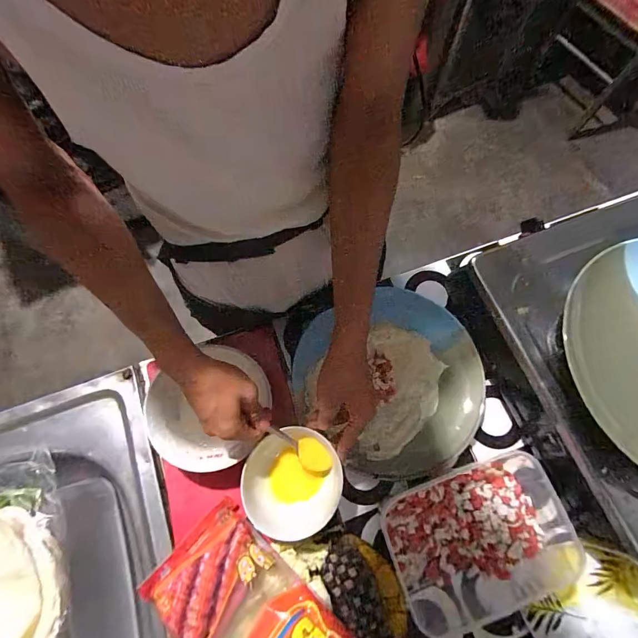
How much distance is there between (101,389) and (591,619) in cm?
67.2

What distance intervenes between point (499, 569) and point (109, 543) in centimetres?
51.4

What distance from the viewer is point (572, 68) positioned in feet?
4.98

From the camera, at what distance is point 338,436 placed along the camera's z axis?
424 millimetres

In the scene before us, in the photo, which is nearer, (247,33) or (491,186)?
(247,33)

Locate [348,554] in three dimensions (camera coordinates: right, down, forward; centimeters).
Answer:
(3.6, 28.6, 44.4)

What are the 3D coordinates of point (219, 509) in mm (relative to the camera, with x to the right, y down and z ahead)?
(-122, 235, 451)

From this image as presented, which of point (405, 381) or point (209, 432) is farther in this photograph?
point (405, 381)

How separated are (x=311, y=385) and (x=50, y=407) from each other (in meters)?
0.35

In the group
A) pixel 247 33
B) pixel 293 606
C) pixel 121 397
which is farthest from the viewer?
pixel 121 397

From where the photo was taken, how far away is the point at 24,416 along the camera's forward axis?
48.9 cm

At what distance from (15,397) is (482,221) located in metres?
1.92

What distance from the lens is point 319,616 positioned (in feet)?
1.15

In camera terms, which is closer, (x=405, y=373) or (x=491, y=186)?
(x=405, y=373)

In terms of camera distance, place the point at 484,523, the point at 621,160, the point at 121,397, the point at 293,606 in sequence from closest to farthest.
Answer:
the point at 293,606, the point at 484,523, the point at 121,397, the point at 621,160

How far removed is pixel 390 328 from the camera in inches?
20.95

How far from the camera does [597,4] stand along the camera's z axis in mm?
1361

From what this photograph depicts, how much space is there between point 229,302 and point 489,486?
1.300 ft

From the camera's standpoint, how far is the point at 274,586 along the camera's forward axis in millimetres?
391

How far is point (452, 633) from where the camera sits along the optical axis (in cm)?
42.9

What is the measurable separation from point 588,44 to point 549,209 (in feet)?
2.08

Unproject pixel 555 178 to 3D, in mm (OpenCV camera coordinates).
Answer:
(1032, -612, 1595)

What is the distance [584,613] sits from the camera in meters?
0.43
